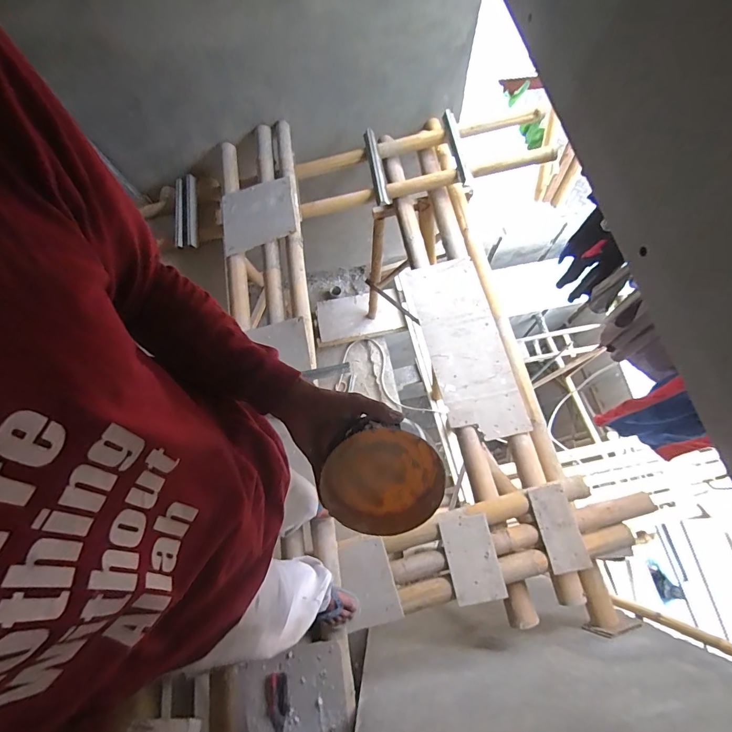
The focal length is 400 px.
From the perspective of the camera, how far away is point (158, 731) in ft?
1.747

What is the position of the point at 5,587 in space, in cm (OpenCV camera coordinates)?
(-17.8, 10.9, 19.7)

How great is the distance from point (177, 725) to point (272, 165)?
6.608 feet

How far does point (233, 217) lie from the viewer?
1891 millimetres

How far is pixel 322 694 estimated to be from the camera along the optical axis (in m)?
1.178

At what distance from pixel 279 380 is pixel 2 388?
294mm

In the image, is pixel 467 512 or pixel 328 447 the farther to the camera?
pixel 467 512

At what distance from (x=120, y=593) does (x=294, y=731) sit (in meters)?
1.278

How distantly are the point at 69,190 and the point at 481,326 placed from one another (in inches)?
62.47

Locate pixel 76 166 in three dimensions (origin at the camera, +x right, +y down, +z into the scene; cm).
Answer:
(-16.6, -11.4, 22.9)

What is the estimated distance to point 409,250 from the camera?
6.139 ft

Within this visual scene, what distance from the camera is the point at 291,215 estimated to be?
1725mm

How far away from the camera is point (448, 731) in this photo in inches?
38.84

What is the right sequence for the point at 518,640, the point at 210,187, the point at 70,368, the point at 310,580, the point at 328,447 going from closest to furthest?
the point at 70,368, the point at 328,447, the point at 310,580, the point at 518,640, the point at 210,187

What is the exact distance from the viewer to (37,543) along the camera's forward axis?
0.212 metres

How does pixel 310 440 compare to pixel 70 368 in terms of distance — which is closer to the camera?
pixel 70 368

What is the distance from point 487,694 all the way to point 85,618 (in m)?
1.278

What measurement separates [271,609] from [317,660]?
2.267ft

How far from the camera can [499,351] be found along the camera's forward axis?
5.398 ft

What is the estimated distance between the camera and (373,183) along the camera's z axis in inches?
74.34

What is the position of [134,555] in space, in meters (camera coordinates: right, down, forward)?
(-0.164, 0.134, 0.282)

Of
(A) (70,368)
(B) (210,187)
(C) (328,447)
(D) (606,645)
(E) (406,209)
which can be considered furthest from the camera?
(B) (210,187)

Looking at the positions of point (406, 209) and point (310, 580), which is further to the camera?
point (406, 209)
